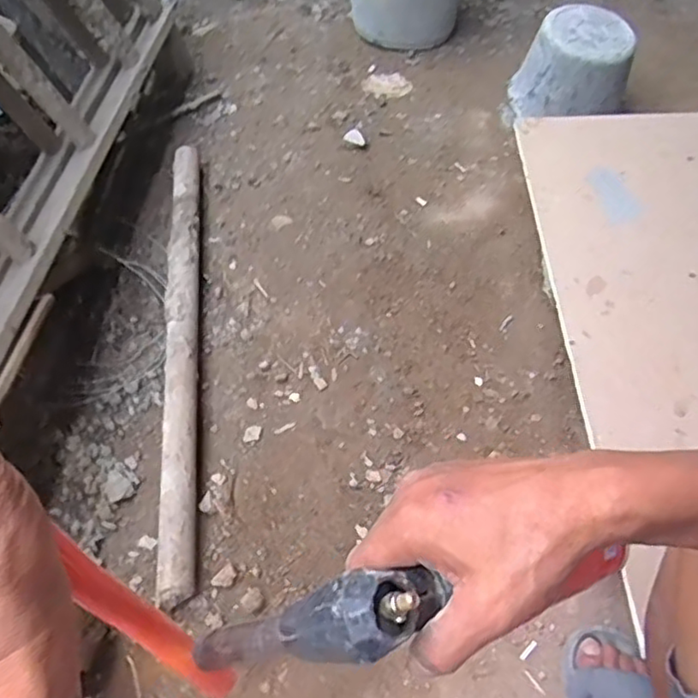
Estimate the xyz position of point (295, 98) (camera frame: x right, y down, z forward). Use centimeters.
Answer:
(-11.5, -55.4, 144.0)

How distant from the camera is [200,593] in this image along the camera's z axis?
34.06 inches

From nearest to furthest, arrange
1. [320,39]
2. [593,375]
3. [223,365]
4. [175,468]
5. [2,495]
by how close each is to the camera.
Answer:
[2,495] < [593,375] < [175,468] < [223,365] < [320,39]

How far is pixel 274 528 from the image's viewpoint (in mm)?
906

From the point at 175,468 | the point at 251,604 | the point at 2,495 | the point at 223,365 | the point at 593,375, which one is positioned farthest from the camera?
the point at 223,365

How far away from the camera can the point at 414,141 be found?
1.33 meters

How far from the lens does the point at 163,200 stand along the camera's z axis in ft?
4.21

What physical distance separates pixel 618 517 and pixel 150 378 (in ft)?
2.89

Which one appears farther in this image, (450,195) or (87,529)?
(450,195)

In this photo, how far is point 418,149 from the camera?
51.84 inches

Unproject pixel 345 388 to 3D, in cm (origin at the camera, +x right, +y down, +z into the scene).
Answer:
(-0.4, 6.2, 102.1)

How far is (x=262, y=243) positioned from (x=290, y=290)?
0.382 feet

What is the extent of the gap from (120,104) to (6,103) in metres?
0.19

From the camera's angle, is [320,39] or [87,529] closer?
[87,529]

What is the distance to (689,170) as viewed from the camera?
91.1cm

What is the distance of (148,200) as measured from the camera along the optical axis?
1.30 metres

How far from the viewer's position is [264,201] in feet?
4.13

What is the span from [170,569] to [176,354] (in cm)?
33.3

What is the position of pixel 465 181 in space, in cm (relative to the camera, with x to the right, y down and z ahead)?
(23.3, -33.4, 127.1)

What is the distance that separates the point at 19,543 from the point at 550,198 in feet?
2.68

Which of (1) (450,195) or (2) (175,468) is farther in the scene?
(1) (450,195)

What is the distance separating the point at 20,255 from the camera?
978mm

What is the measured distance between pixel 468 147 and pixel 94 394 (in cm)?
85.2
